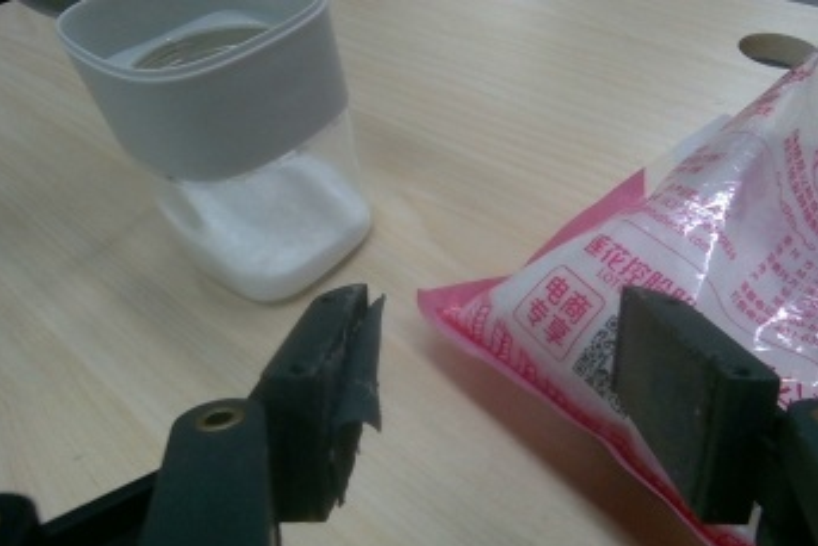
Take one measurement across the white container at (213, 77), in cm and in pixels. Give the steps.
Physical size ≈ 7.1 cm
Opposite edges: (150, 169), (337, 62)
Size in the image = sqrt((337 - 150)^2 + (169 - 62)^2) = 215 px
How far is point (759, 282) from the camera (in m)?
0.14
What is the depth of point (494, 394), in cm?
18.7
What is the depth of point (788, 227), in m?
0.15
